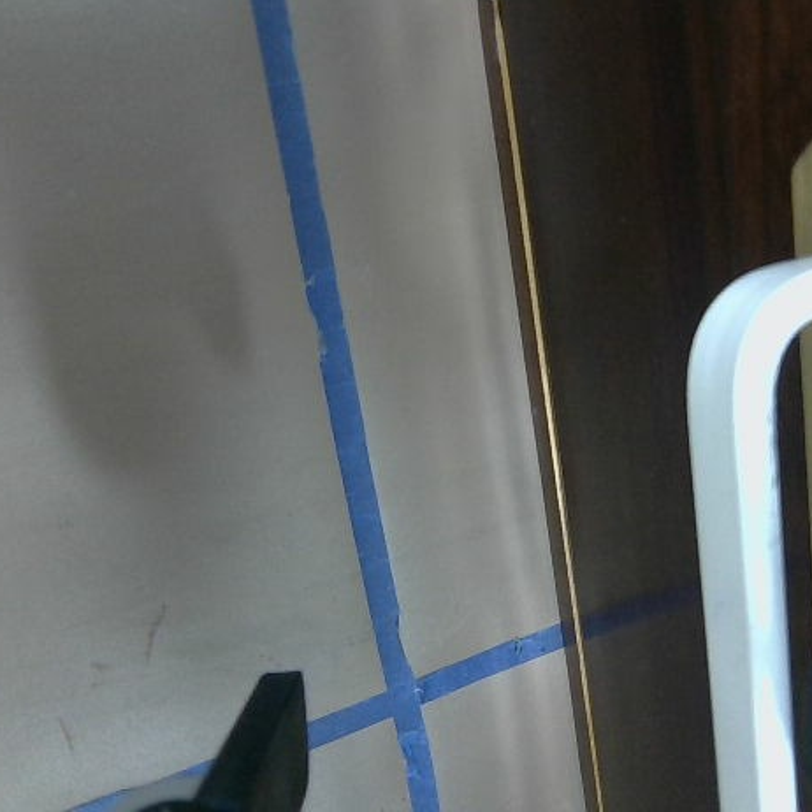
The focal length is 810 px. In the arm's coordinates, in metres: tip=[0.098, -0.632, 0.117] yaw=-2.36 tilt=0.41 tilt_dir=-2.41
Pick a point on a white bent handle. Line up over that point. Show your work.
White bent handle: at (753, 320)
Going straight down, the gripper lands at: (382, 525)
Gap right in the image ≈ 0.014 m
Gap up in the image ≈ 0.072 m
Image right, in the arm's axes = (cos(yaw), sin(yaw)) = (cos(-2.36), sin(-2.36)) = (-0.710, -0.704)
Image up, in the arm's axes = (-sin(yaw), cos(yaw)) = (0.704, -0.710)
Move = gap right × image right + gap up × image up = 0.014 × (-0.710, -0.704) + 0.072 × (0.704, -0.710) = (0.041, -0.061) m
Target = tip + move = (0.098, -0.632) + (0.041, -0.061) = (0.139, -0.693) m
Length of the move = √(0.041² + (-0.061)²) = 0.073 m
Lined up before moving (within 0.02 m)? 0.073 ≥ 0.02, so no
